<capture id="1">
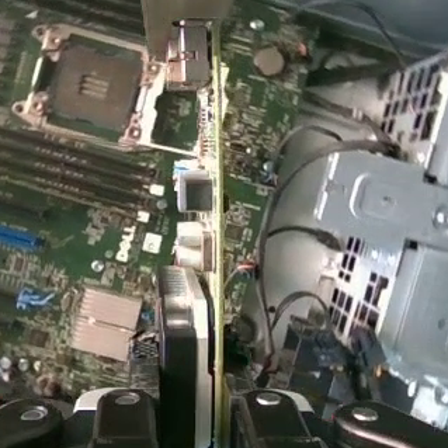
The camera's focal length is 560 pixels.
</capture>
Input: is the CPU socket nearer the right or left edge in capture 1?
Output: left
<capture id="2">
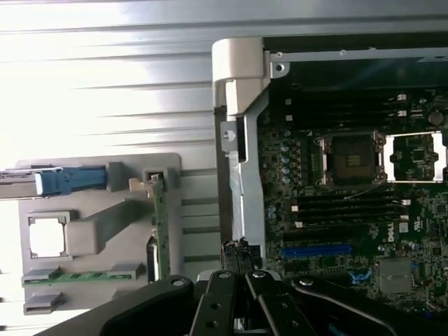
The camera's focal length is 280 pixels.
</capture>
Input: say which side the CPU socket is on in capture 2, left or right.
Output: right
